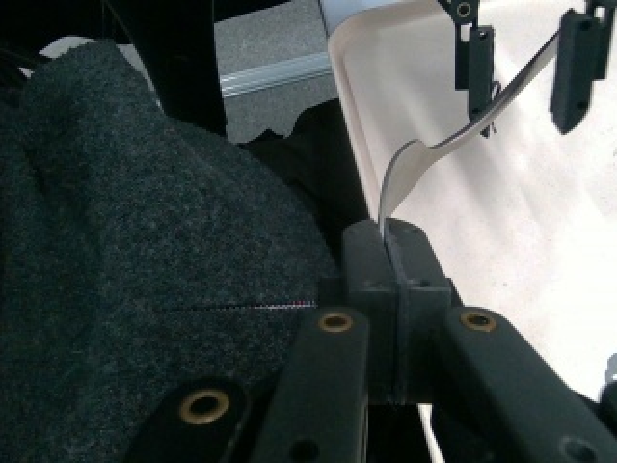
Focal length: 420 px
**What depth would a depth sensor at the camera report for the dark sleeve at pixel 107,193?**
20.1 cm

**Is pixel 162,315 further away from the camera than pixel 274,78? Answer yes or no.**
no

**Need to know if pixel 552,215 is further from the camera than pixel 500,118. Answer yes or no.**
no

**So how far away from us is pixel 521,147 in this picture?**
21.7 cm

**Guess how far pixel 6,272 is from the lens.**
20.2 cm

